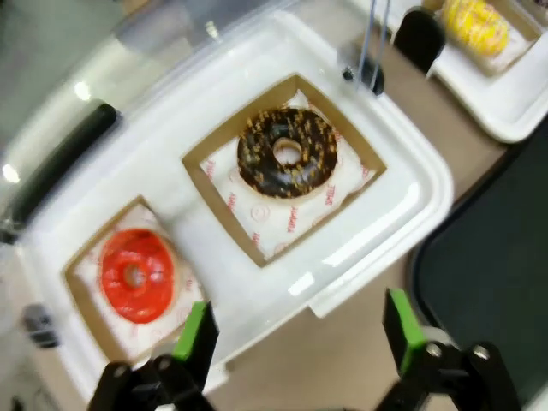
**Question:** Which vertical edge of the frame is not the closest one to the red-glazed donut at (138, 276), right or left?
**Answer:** right

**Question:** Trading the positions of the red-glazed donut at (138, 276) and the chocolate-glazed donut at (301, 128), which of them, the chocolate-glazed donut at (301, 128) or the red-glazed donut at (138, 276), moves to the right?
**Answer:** the red-glazed donut

